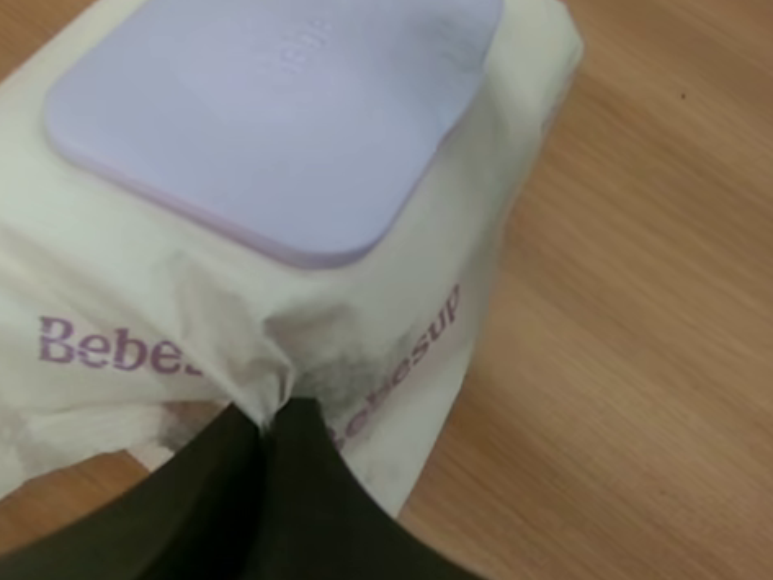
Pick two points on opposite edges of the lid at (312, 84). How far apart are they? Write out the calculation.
Physical span ≈ 7.0 cm
Endpoints: (144, 4), (437, 144)
Span in pixels = √((437 − 144)² + (144 − 4)²) = 325 px
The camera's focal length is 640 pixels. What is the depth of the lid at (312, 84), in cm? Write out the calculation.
Depth = focal length × physical span ÷ span in pixels = 640 × 7.0 ÷ 325 = 13.8 cm
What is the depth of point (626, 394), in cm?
20.9
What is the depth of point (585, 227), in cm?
24.0
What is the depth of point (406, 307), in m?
0.131
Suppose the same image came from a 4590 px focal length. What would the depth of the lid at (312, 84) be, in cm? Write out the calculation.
Depth = focal length × physical span ÷ span in pixels = 4590 × 7.0 ÷ 325 = 98.9 cm
